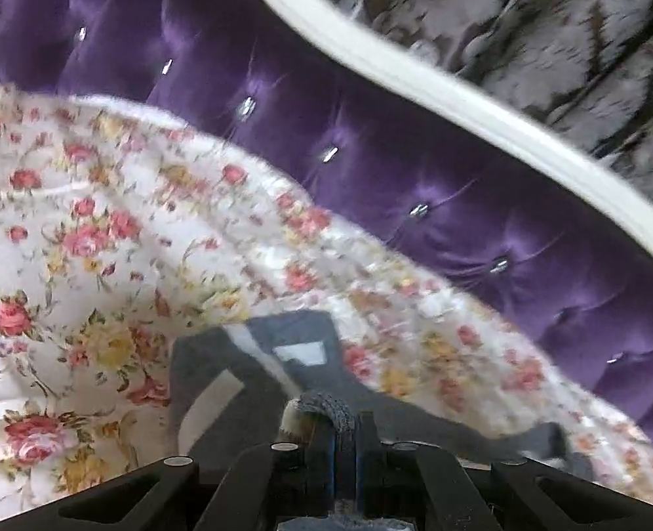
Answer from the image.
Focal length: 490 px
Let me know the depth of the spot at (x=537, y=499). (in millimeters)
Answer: 73 millimeters.
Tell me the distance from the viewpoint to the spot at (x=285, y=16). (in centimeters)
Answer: 41.5 centimeters.
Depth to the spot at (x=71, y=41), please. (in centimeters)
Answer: 38.9 centimeters.
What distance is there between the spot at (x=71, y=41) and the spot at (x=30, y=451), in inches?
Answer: 15.6 inches.
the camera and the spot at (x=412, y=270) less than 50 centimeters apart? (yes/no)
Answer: Yes.
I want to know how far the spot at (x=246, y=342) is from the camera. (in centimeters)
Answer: 25.3 centimeters.
